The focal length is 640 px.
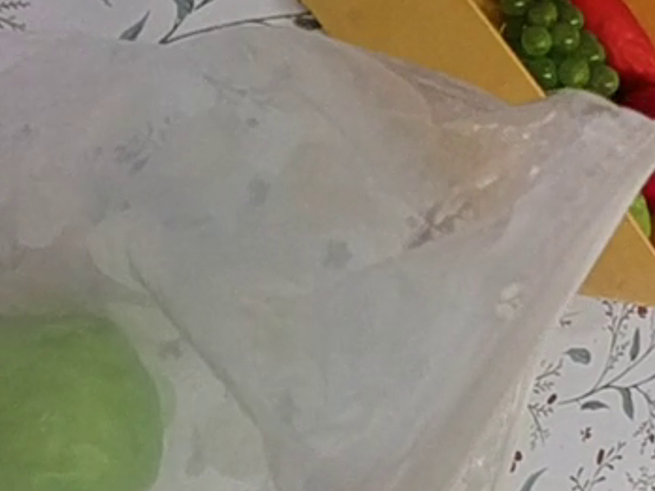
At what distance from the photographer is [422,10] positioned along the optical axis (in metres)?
0.237

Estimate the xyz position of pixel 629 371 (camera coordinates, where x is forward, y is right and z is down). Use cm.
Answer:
(41.3, 21.3, 8.8)

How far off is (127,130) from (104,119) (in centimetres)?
1.2

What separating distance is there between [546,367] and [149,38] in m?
0.295

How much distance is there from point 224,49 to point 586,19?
235mm

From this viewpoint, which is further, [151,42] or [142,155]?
[151,42]

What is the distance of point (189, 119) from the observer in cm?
26.9

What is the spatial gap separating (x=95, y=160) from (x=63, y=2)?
8.1 cm

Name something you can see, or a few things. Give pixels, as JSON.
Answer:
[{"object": "clear dotted zip-top bag", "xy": [345, 230]}, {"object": "green ball", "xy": [44, 414]}]

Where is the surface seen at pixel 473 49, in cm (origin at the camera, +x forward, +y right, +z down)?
(23.3, 5.6, -7.5)

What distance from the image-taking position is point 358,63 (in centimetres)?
27.6

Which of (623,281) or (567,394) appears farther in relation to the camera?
(567,394)

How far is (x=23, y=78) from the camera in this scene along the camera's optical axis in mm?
256

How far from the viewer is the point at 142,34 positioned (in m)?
0.282

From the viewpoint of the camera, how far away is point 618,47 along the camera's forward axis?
14.55 inches

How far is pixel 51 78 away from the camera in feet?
0.853

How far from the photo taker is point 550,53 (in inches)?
13.61
